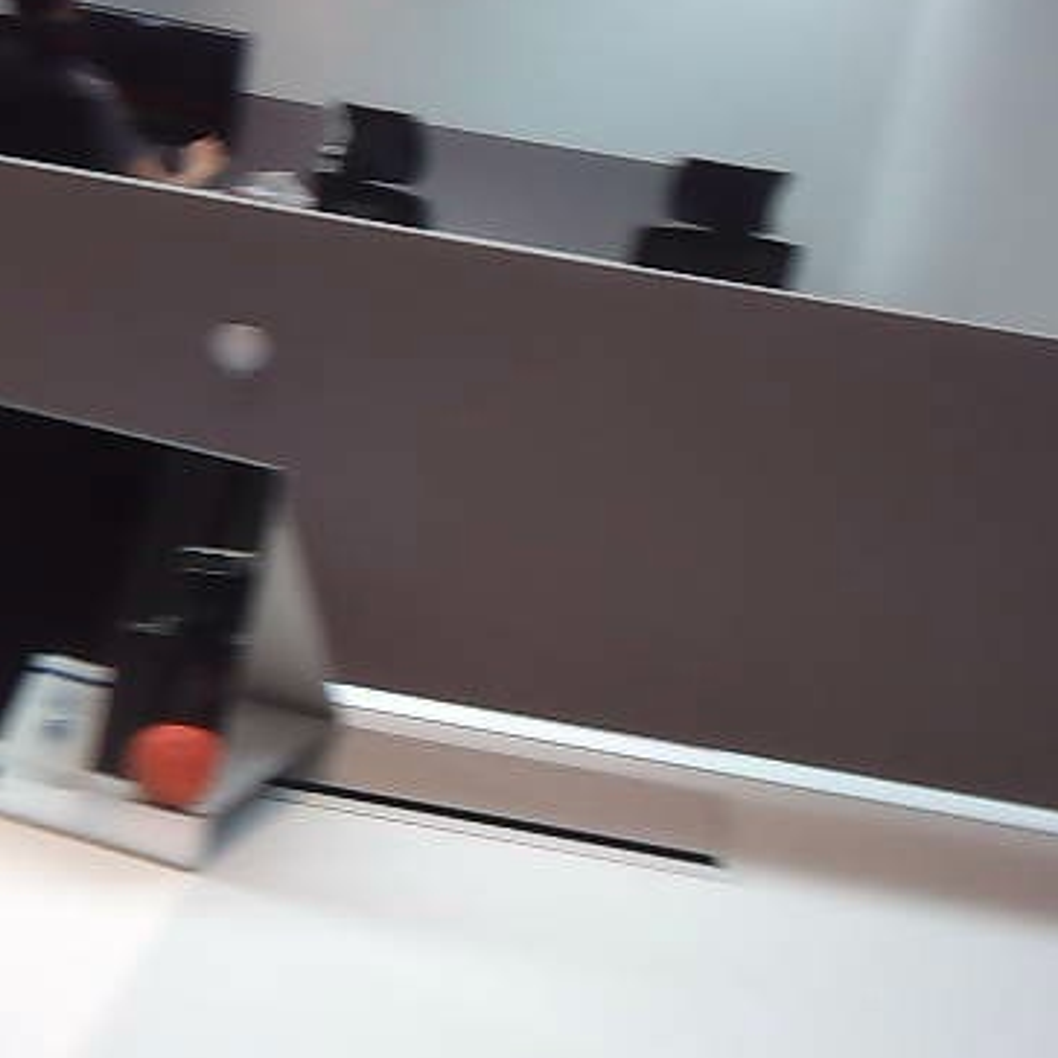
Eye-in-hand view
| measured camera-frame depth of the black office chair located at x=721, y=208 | 3.575 m. |
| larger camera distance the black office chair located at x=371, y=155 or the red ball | The black office chair. |
